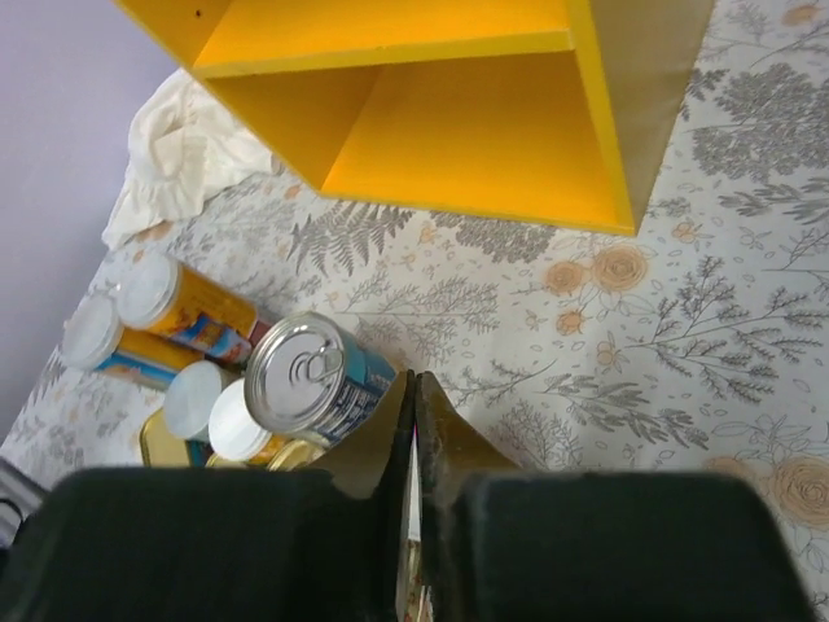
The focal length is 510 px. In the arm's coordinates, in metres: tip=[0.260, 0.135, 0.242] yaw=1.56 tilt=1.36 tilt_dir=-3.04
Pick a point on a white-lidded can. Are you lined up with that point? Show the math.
White-lidded can: at (197, 388)
Going straight down, the gripper lands at: (581, 485)
Gap right in the image: about -0.300 m
Gap up in the image: about 0.090 m
Image right, in the arm's axes = (cos(yaw), sin(yaw)) = (cos(1.56), sin(1.56)) = (0.011, 1.000)
Image up, in the arm's axes = (-sin(yaw), cos(yaw)) = (-1.000, 0.011)
Move = gap right * image right + gap up * image up = -0.300 * (0.011, 1.000) + 0.090 * (-1.000, 0.011) = (-0.093, -0.299) m
Goal = tip + move = (0.260, 0.135) + (-0.093, -0.299) = (0.167, -0.164) m
Distance to move = sqrt((-0.093)^2 + (-0.299)^2) = 0.313 m
Lined up (within 0.02 m)? 0.313 >= 0.02, so no
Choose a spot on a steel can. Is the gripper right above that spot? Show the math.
Steel can: at (315, 385)
Going straight down, the gripper lands at: (581, 485)
Gap right in the image: about -0.141 m
Gap up in the image: about 0.057 m
Image right, in the arm's axes = (cos(yaw), sin(yaw)) = (cos(1.56), sin(1.56)) = (0.011, 1.000)
Image up, in the arm's axes = (-sin(yaw), cos(yaw)) = (-1.000, 0.011)
Move = gap right * image right + gap up * image up = -0.141 * (0.011, 1.000) + 0.057 * (-1.000, 0.011) = (-0.059, -0.140) m
Goal = tip + move = (0.260, 0.135) + (-0.059, -0.140) = (0.201, -0.005) m
Distance to move = sqrt((-0.059)^2 + (-0.140)^2) = 0.152 m
Lined up (within 0.02 m)? 0.152 >= 0.02, so no
